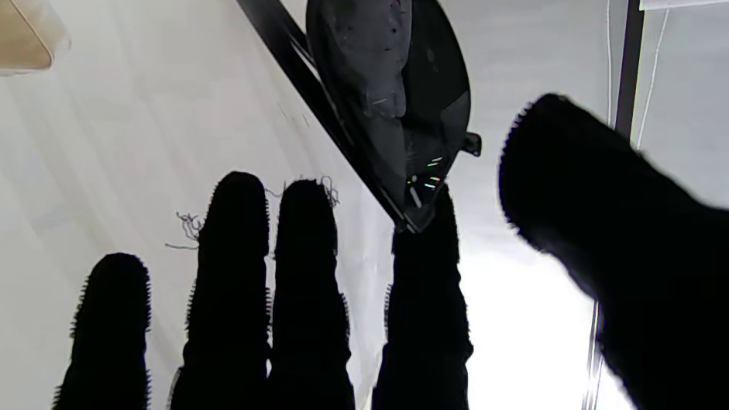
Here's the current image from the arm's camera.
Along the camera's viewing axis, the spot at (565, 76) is 1154 mm out.
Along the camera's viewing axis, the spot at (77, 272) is 427 mm out.
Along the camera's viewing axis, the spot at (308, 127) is 721 mm out.
